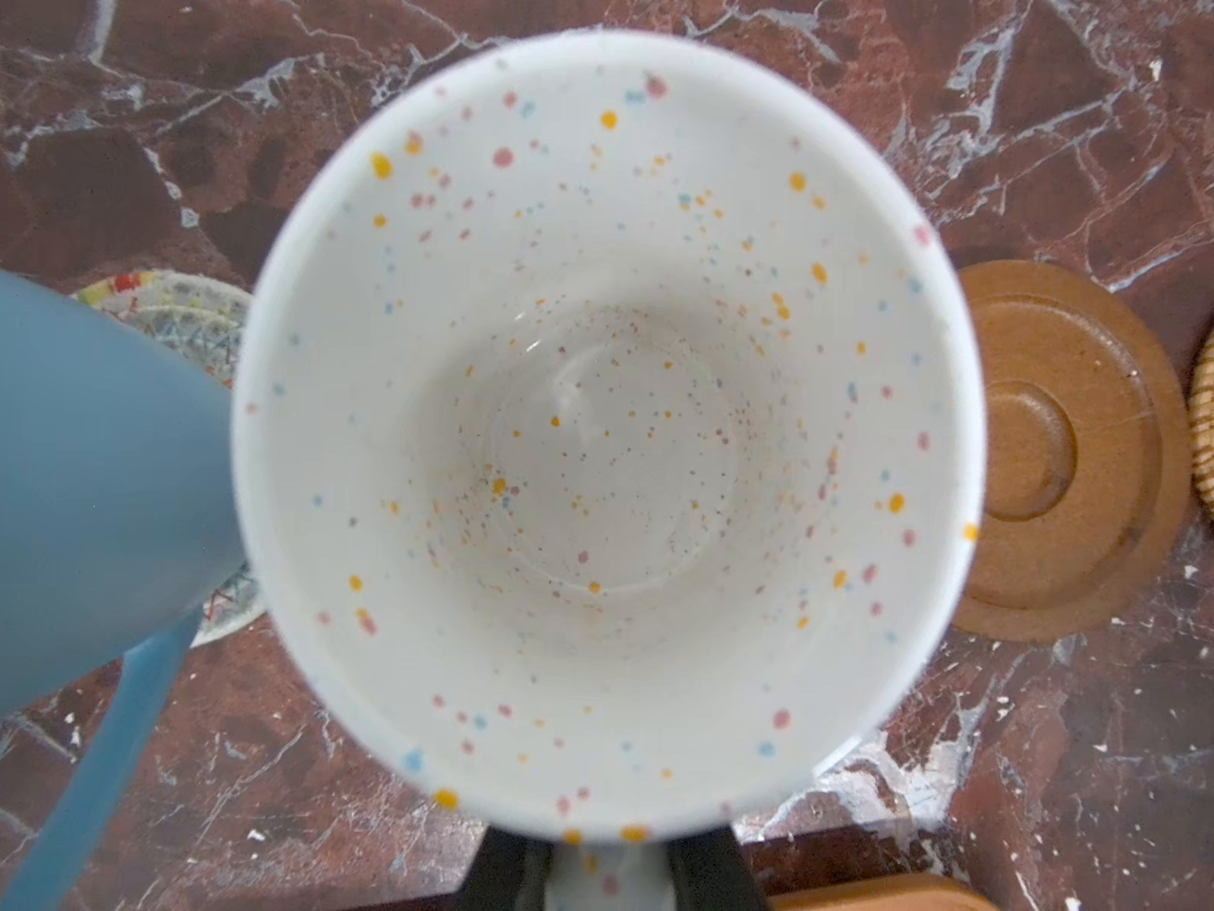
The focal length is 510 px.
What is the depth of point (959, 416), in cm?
6.1
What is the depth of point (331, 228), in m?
0.062
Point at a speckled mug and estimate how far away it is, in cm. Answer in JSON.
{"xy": [611, 390], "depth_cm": 13.8}
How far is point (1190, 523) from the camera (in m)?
0.169
